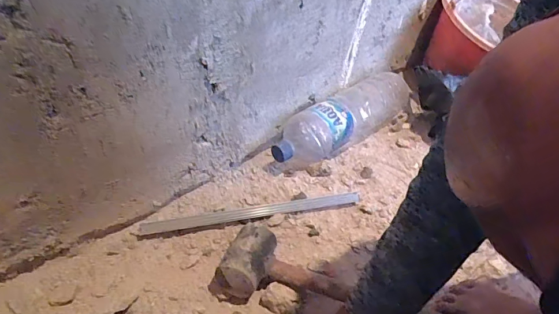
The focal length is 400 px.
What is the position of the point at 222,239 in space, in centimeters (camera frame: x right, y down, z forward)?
(-8.0, 11.5, 55.5)

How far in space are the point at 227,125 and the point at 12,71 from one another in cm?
28.6

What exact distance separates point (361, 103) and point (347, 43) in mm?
110

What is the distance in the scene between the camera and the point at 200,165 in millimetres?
586

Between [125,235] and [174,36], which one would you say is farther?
[125,235]

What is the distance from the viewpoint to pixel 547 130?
0.554ft

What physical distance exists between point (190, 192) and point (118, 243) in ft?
0.40

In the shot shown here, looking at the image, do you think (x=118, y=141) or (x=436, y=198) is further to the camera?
(x=118, y=141)

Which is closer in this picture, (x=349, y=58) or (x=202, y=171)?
(x=202, y=171)

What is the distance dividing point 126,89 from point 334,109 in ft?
1.16

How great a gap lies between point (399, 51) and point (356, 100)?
0.721ft

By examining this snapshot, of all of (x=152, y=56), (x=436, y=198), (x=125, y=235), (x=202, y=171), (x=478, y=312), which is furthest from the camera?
(x=202, y=171)

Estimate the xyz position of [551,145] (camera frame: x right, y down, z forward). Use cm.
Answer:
(11.5, -0.5, 16.9)

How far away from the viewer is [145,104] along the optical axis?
0.45 m

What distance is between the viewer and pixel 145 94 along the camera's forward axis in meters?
0.45

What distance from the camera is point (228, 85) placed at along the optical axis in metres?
0.53

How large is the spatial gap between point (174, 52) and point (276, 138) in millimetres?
278

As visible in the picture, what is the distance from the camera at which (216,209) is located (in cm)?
59.1

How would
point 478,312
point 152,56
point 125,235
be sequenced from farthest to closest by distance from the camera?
1. point 125,235
2. point 478,312
3. point 152,56

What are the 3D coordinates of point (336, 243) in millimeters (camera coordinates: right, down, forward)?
(82, 123, 567)

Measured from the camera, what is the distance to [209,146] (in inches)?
22.76

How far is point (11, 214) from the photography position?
0.41 metres

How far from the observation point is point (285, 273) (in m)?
0.48
